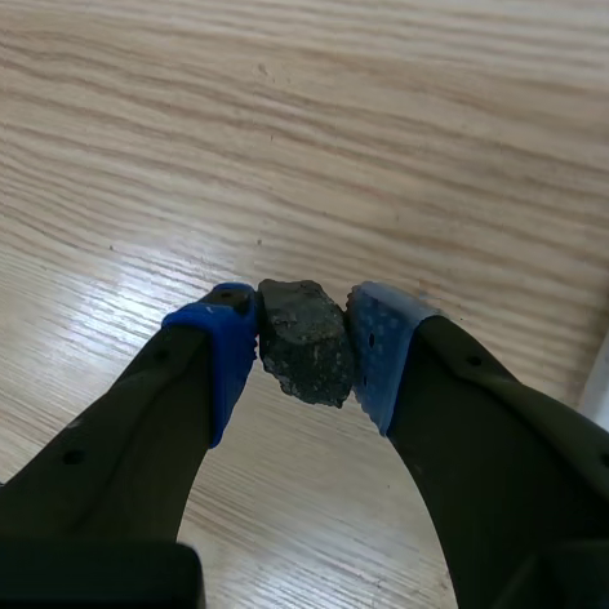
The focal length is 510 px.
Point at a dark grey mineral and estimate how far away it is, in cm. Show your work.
Position in the image: (303, 341)
Edges: (305, 282), (308, 402)
Apparent size = √((308 - 305)² + (402 - 282)²) = 120 px
Physical size ≈ 3.1 cm
Depth = focal length · physical size / apparent size = 510 · 3.1 / 120 = 13.2 cm
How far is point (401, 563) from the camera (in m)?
0.16
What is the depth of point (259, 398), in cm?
16.3
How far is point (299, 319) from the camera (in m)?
0.12
